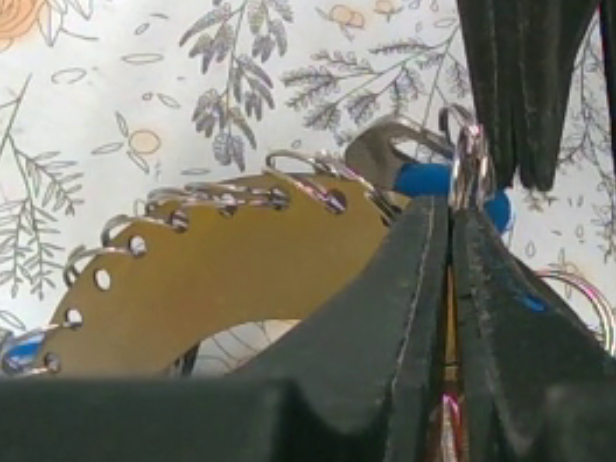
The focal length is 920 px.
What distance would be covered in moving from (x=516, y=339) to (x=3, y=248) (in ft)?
0.666

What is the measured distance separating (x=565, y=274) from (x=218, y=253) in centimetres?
16.3

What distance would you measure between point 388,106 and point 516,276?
227mm

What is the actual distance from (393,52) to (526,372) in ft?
0.905

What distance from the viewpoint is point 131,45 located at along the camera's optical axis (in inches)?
12.36

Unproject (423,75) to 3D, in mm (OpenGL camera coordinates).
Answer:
(44, 59, -342)

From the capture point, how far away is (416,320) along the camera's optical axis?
3.73 inches

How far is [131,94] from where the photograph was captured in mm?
303

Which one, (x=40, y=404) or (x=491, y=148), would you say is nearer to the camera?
(x=40, y=404)

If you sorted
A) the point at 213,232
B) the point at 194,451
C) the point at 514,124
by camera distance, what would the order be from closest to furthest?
the point at 194,451 → the point at 514,124 → the point at 213,232

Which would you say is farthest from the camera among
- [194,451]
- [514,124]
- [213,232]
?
[213,232]

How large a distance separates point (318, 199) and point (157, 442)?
132mm

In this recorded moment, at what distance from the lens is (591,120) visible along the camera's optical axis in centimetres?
35.2

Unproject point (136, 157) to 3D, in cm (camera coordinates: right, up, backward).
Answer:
(-5.1, 2.3, -29.0)

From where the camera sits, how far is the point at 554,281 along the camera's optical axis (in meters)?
0.303

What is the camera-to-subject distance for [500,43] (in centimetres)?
14.6

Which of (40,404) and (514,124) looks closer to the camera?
(40,404)

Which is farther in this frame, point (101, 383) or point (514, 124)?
point (514, 124)

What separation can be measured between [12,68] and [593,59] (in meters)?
0.227

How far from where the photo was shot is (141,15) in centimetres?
32.3

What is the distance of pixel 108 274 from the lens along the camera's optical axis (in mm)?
188

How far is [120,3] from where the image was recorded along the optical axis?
0.323 meters

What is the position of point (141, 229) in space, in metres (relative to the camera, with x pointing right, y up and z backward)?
(-0.031, 0.001, -0.182)
